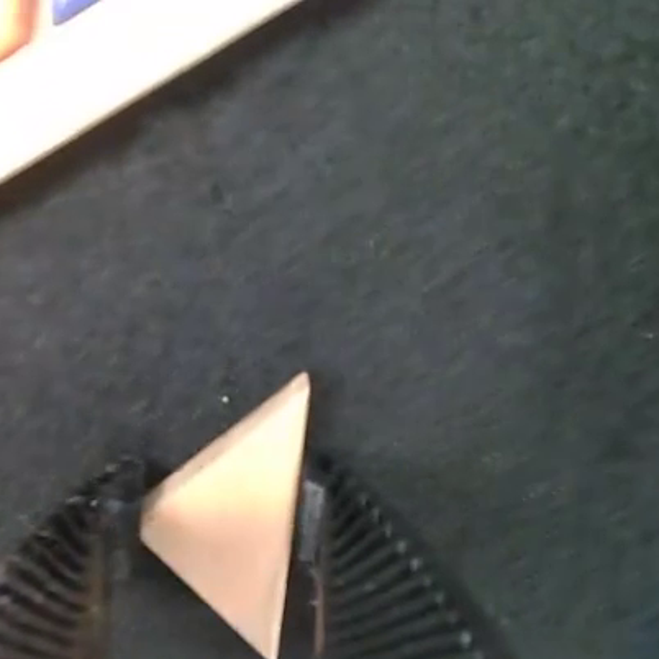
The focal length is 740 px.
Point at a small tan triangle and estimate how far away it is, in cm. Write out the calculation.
Position in the image: (230, 525)
Edge pixels: (144, 500), (294, 519)
Apparent size = √((294 − 144)² + (519 − 500)²) = 151 px
Physical size ≈ 2.4 cm
Distance from the camera = focal length × physical size / apparent size = 740 × 2.4 / 151 = 11.8 cm
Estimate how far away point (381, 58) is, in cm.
10.3
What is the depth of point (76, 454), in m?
0.120
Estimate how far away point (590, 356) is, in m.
0.121
